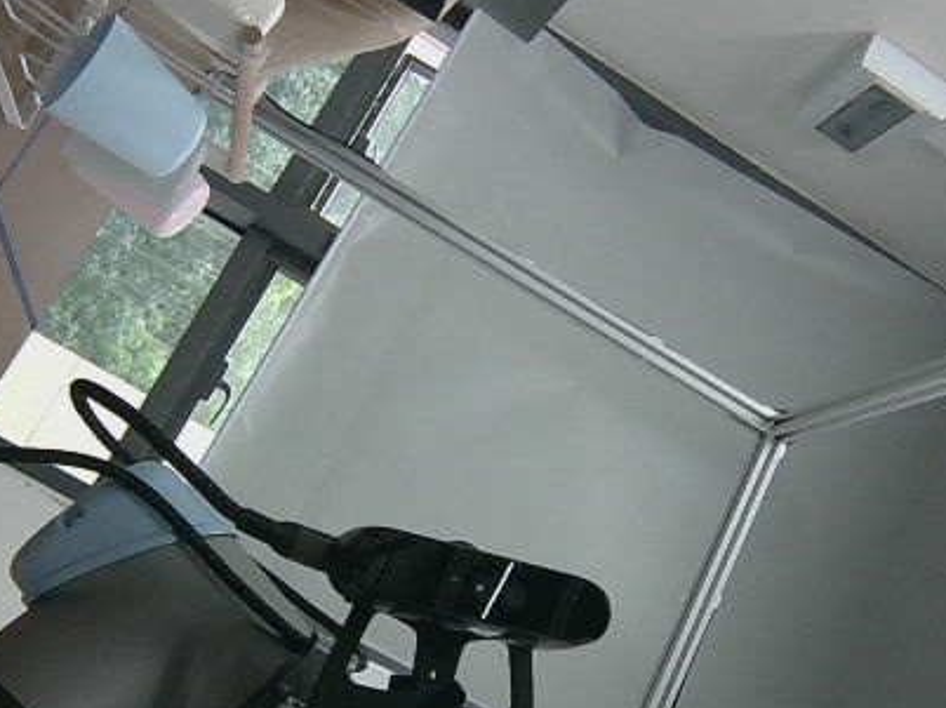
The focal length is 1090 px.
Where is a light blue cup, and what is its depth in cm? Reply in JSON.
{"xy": [114, 92], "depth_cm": 67.0}
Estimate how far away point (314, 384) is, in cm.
266.7
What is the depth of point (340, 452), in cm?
266.1
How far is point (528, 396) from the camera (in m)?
2.789
